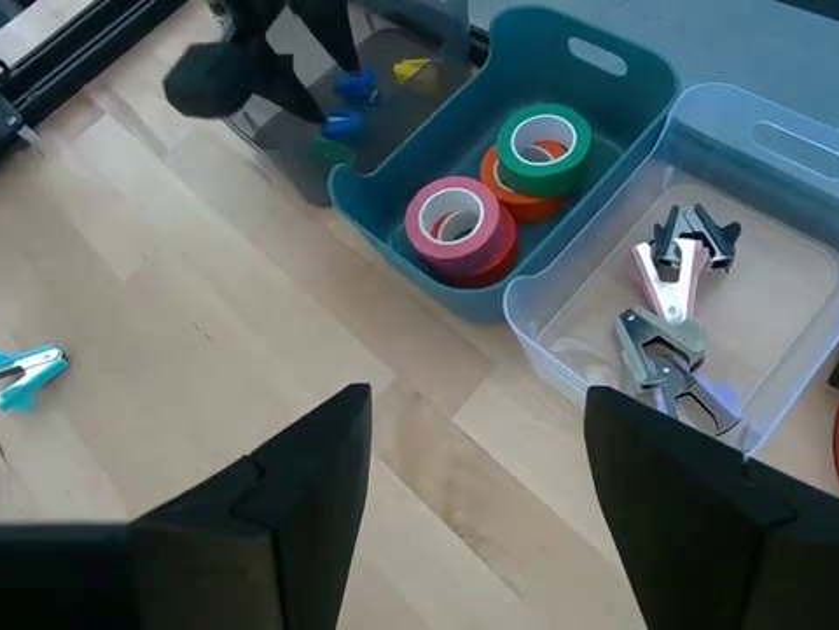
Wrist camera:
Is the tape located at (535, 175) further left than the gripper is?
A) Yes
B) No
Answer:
B)
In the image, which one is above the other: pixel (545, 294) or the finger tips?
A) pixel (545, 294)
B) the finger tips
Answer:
A)
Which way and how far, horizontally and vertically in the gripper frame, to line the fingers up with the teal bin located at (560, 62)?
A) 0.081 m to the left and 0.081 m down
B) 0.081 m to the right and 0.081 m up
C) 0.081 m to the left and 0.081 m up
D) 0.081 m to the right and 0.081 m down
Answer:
B)
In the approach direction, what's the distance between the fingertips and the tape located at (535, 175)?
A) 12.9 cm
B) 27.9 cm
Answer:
B)
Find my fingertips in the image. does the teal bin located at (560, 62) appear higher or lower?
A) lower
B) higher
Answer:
B)
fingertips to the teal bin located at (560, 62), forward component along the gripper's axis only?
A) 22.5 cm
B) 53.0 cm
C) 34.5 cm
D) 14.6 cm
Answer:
C)
